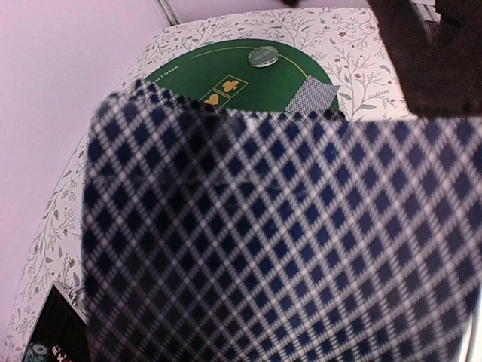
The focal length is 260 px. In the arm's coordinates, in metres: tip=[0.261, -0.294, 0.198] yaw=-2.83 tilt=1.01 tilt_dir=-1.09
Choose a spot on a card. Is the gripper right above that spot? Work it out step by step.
Card: pixel (315, 96)
Where the gripper would land: (287, 311)
Offset right in the image ≈ 0.074 m
Offset up in the image ≈ 0.301 m
Image right, in the arm's axes = (cos(yaw), sin(yaw)) = (cos(-2.83), sin(-2.83)) = (-0.952, -0.307)
Image up, in the arm's axes = (-sin(yaw), cos(yaw)) = (0.307, -0.952)
Move = offset right × image right + offset up × image up = 0.074 × (-0.952, -0.307) + 0.301 × (0.307, -0.952) = (0.022, -0.309) m
Goal = tip + move = (0.261, -0.294) + (0.022, -0.309) = (0.283, -0.603) m
Length of the move = √(0.022² + (-0.309)²) = 0.310 m
Lined up (within 0.02 m)? 0.310 ≥ 0.02, so no
